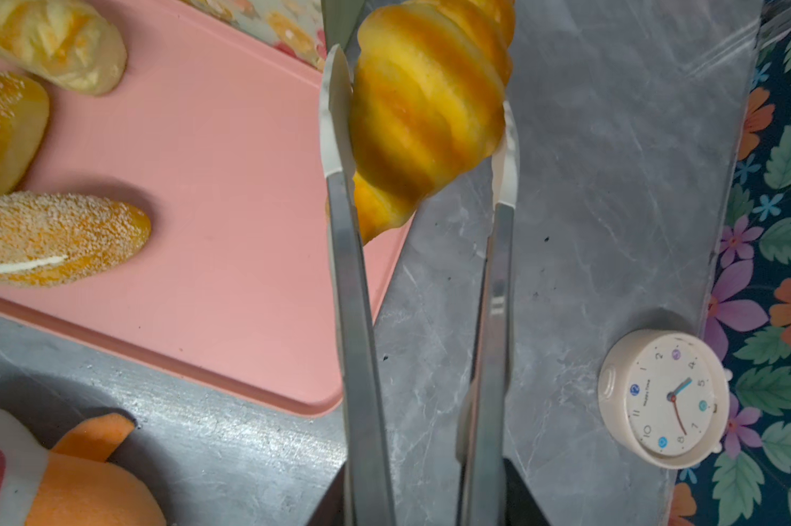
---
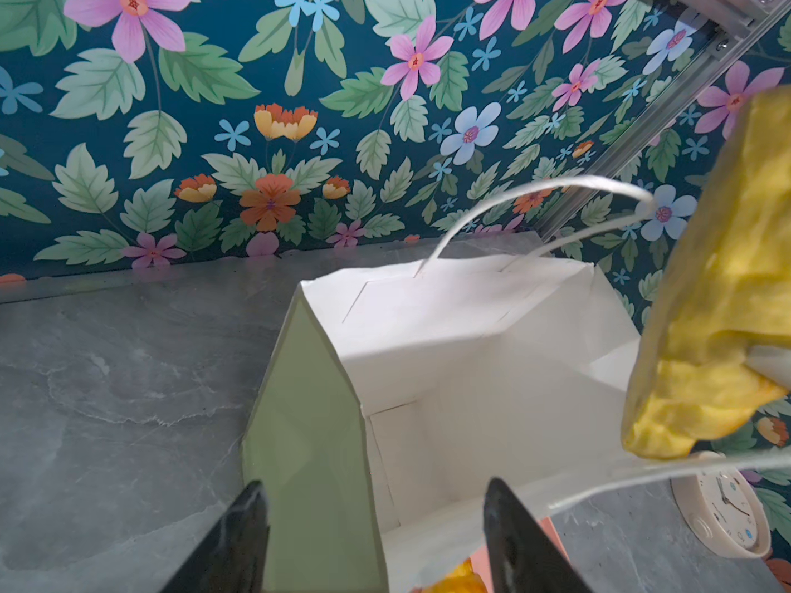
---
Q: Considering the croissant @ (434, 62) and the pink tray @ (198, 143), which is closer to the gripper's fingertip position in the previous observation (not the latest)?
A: the croissant
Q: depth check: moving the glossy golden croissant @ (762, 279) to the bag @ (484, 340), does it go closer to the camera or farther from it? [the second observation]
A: farther
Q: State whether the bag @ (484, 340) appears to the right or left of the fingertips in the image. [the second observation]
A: right
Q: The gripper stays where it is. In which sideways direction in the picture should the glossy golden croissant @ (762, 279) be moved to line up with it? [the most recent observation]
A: left
